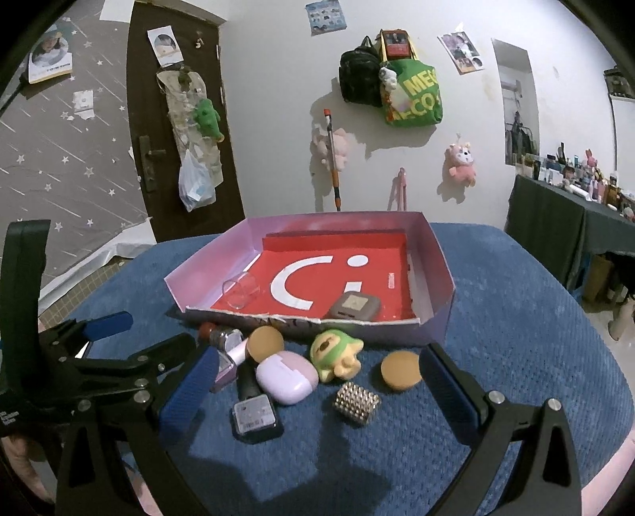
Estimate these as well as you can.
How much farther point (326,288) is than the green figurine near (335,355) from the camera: 13.8 centimetres.
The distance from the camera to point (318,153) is 131.3 centimetres.
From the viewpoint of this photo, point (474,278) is 29.7 centimetres away.
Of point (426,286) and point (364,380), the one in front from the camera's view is point (364,380).
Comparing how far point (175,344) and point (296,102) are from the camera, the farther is point (296,102).
